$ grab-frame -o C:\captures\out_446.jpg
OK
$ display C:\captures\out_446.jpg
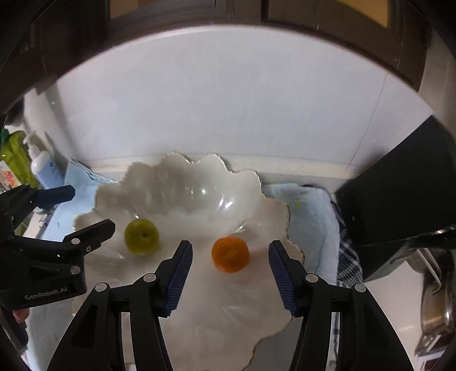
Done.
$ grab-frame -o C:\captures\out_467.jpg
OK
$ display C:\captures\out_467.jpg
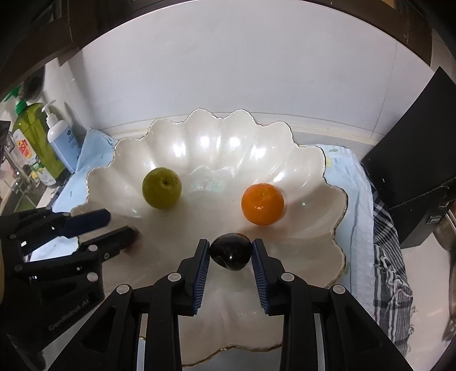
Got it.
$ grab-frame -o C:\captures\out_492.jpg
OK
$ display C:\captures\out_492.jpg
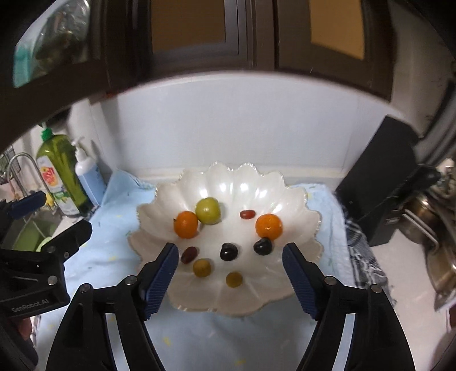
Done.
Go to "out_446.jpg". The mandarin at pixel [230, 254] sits 18.8 cm from the camera.
